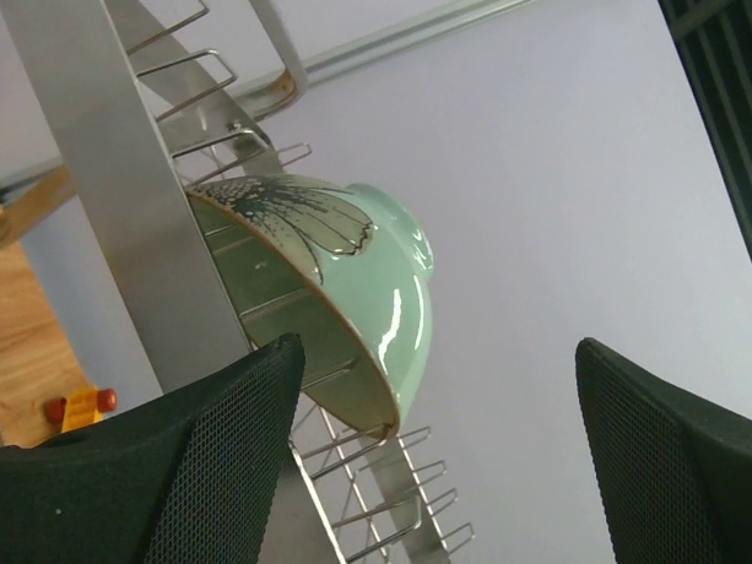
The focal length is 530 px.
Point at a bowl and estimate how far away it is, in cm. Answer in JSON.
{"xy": [319, 245], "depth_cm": 16.6}
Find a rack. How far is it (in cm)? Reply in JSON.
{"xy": [98, 49], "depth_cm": 17.7}
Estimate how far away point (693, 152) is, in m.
0.790
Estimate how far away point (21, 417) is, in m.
0.531
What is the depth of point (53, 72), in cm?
17.6
